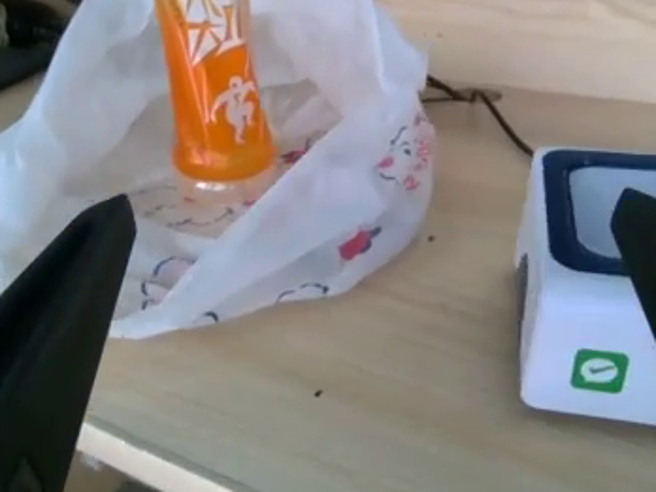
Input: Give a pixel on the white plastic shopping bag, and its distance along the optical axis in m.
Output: (34, 219), 0.341 m
